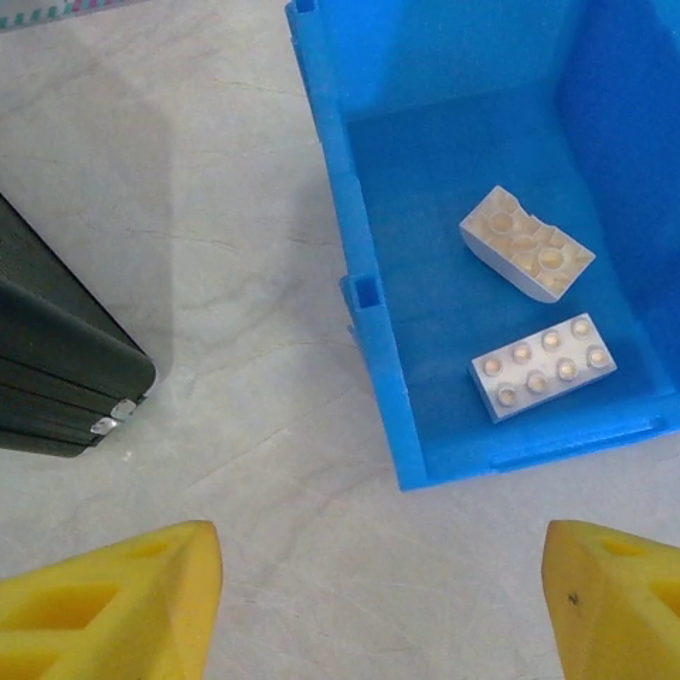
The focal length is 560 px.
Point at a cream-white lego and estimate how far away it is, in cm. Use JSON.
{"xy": [523, 248], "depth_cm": 28.6}
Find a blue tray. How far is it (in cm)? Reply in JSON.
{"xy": [618, 114], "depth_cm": 27.2}
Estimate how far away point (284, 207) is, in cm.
33.3
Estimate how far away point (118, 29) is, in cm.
38.2
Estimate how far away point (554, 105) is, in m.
0.336
